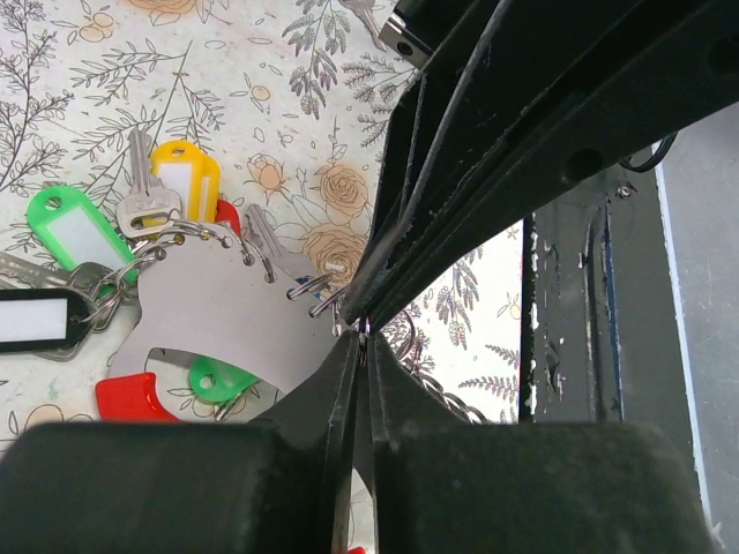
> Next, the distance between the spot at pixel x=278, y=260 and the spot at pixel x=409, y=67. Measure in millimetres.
160 mm or so.
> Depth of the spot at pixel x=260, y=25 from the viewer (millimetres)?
The spot at pixel x=260, y=25 sits about 242 mm away.
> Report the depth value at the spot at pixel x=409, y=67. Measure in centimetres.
28 cm.
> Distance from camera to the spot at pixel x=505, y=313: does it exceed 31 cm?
no
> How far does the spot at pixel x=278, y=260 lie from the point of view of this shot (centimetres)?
Roughly 20 cm.
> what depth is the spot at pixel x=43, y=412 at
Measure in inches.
It's 6 in away.
